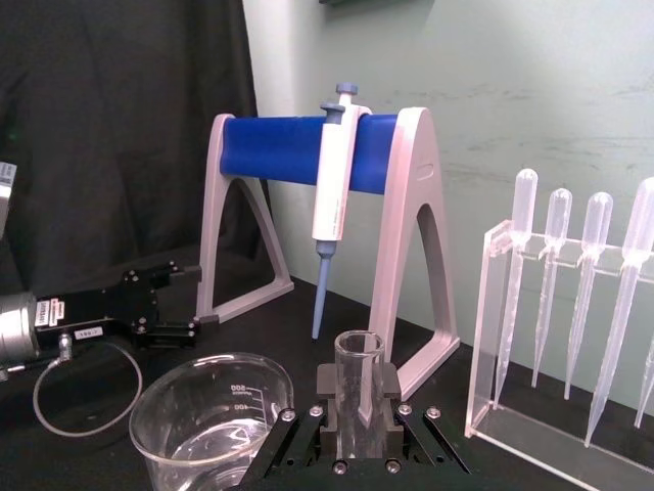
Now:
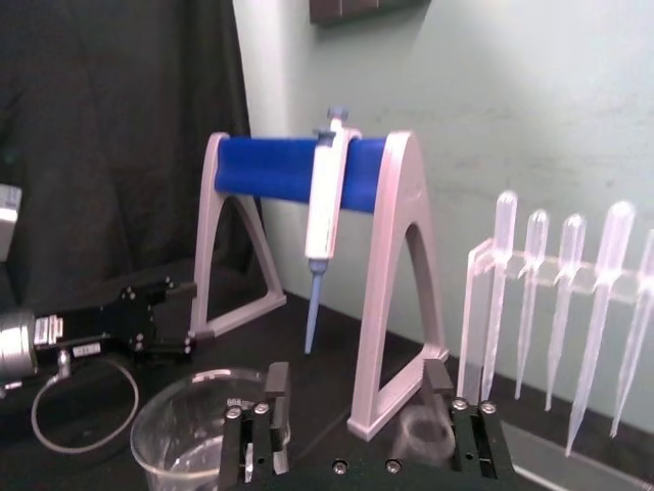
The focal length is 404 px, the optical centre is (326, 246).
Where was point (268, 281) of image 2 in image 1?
[275, 267]
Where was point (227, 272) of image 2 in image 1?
[233, 258]
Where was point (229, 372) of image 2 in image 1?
[233, 357]
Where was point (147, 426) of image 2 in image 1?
[147, 411]
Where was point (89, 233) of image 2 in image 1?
[95, 218]
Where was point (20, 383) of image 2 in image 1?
[23, 366]
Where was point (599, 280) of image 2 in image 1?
[626, 262]
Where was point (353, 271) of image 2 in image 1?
[361, 258]
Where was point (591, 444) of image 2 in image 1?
[611, 435]
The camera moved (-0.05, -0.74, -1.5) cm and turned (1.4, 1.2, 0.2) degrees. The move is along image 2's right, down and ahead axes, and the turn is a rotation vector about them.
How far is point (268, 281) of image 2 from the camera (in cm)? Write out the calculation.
In image 1: (275, 267)
Lens distortion: small
Without the rotation = (275, 267) rotated by (-1.4, -1.2, -0.2) degrees = (266, 277)
Disparity in y = 277 - 281 = -4 px, too small to triangulate
Depth by eye ≈ 65.8 cm
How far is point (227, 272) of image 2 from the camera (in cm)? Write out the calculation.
In image 1: (233, 258)
Lens distortion: small
Without the rotation = (233, 258) rotated by (-1.4, -1.2, -0.2) degrees = (224, 268)
Disparity in y = 268 - 272 = -4 px, too small to triangulate
Depth by eye ≈ 80.3 cm
